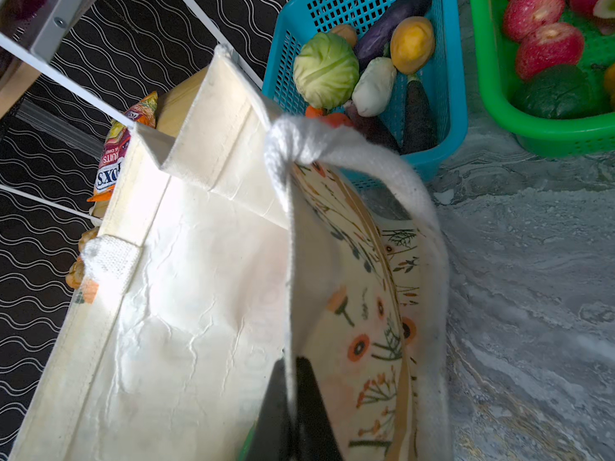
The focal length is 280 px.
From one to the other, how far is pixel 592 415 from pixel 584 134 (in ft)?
0.670

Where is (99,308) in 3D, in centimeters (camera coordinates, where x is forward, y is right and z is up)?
(21.6, -16.5, -5.8)

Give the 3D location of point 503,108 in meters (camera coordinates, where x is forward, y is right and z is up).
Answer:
(0.245, 0.167, 0.098)

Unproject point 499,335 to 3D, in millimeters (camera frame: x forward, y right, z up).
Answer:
(284, 181, -93)

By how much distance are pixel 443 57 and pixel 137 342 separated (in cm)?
39.7

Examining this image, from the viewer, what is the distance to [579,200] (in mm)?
285

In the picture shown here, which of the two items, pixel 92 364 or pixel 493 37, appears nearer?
pixel 92 364

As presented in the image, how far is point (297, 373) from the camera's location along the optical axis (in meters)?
0.080

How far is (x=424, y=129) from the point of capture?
0.343 m

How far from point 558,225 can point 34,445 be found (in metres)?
0.480

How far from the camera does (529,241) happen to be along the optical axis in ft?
0.966

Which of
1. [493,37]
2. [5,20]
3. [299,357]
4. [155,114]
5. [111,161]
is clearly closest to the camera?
[299,357]

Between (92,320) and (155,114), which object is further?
(155,114)

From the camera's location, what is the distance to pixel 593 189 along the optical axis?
0.926 ft

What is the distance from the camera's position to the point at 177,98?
0.430 m

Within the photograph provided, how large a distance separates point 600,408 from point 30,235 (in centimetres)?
98.7

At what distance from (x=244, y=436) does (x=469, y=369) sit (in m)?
0.221

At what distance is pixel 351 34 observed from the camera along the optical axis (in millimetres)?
449

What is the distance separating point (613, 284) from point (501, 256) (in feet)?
0.256

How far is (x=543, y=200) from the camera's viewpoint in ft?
0.979

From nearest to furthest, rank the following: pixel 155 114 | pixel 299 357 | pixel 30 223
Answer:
1. pixel 299 357
2. pixel 155 114
3. pixel 30 223

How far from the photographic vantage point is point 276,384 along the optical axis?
8.0 cm
